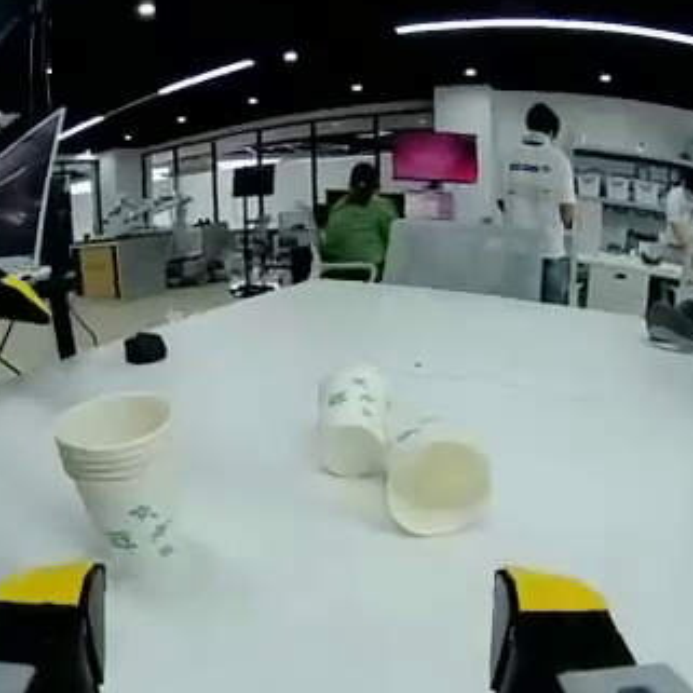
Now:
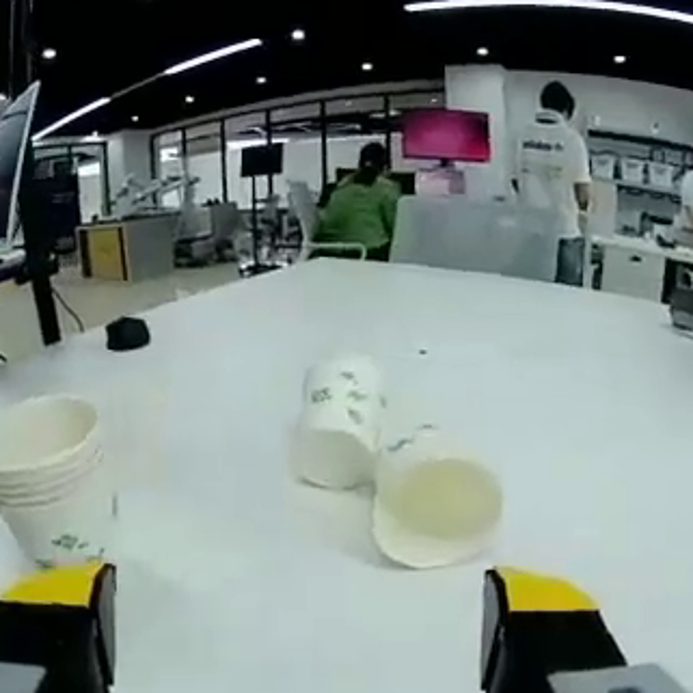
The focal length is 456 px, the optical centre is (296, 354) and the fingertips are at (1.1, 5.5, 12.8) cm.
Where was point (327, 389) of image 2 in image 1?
[343, 393]
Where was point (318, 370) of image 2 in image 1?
[333, 378]
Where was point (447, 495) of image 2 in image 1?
[448, 474]
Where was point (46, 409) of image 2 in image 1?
[118, 403]
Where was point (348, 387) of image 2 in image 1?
[360, 391]
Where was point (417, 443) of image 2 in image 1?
[422, 433]
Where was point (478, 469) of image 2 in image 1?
[472, 451]
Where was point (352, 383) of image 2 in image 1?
[363, 388]
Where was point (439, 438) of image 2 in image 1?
[440, 427]
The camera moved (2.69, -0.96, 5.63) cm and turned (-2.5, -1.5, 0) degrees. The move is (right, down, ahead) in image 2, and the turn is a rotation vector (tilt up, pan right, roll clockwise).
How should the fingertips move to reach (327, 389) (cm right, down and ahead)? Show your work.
Match in image 1: (343, 393)
Lens distortion: small
With the camera's turn undone = (343, 393) rotated by (2.5, 1.5, 0) degrees = (355, 373)
Parallax in x = 355 - 327 = 28 px
Pixels from centre = 355 - 296 = 59 px
Depth = (focal length * move right - pixels from centre * move ahead) / parallax = (456 * 2.69 - 59 * 5.63) / 28 = (1226.64 - 332.17) / 28 = 894.47 / 28 = 31.9 cm
Right of the camera = (x - centre x) * depth / focal length = (327 - 296) * 31.9 / 456 = 2.2 cm
Down from the camera = (y - centre y) * depth / focal length = (389 - 354) * 31.9 / 456 = 2.4 cm
Offset = (right, down, depth) - fingertips = (2.2, 2.4, 31.9) - (1.1, 5.5, 12.8) = (1.1, -3.1, 19.1) cm
Would the fingertips close on that exact spot? no
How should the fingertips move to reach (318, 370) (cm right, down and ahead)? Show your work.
Match in image 1: (333, 378)
Lens distortion: small
With the camera's turn undone = (333, 378) rotated by (2.5, 1.5, 0) degrees = (345, 358)
Parallax in x = 345 - 318 = 27 px
Pixels from centre = 345 - 296 = 49 px
Depth = (focal length * move right - pixels from centre * move ahead) / parallax = (456 * 2.69 - 49 * 5.63) / 27 = (1226.64 - 275.87) / 27 = 950.77 / 27 = 35.2 cm
Right of the camera = (x - centre x) * depth / focal length = (318 - 296) * 35.2 / 456 = 1.7 cm
Down from the camera = (y - centre y) * depth / focal length = (370 - 354) * 35.2 / 456 = 1.2 cm
Offset = (right, down, depth) - fingertips = (1.7, 1.2, 35.2) - (1.1, 5.5, 12.8) = (0.6, -4.3, 22.4) cm
Would the fingertips close on that exact spot? no
